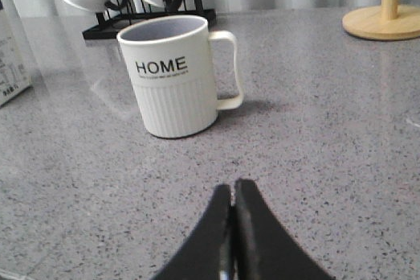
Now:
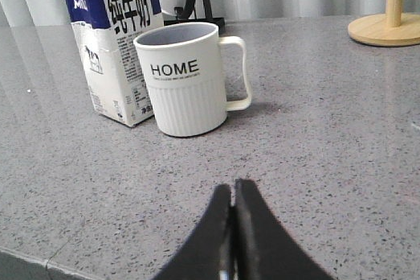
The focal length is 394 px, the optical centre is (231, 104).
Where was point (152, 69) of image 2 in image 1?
[138, 67]
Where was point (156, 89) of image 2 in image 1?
[142, 88]
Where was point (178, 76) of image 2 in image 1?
[165, 74]
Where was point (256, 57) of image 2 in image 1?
[248, 51]
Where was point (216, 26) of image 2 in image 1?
[205, 20]
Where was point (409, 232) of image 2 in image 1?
[410, 244]
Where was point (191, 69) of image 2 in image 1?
[179, 67]
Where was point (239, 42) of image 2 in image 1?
[230, 37]
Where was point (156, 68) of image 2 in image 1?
[142, 66]
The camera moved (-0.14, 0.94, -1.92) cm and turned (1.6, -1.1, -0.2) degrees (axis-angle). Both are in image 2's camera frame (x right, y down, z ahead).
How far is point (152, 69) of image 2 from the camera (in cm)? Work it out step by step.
In image 1: (138, 67)
Lens distortion: small
Corrected for the turn = (138, 67) rotated by (-1.6, 1.1, 0.2) degrees = (146, 78)
Shift in y = 78 − 69 = 9 px, too small to triangulate
Depth ≈ 36.3 cm
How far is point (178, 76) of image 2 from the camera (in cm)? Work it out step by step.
In image 1: (165, 74)
Lens distortion: small
Corrected for the turn = (165, 74) rotated by (-1.6, 1.1, 0.2) degrees = (173, 85)
Shift in y = 85 − 76 = 9 px, too small to triangulate
Depth ≈ 35.9 cm
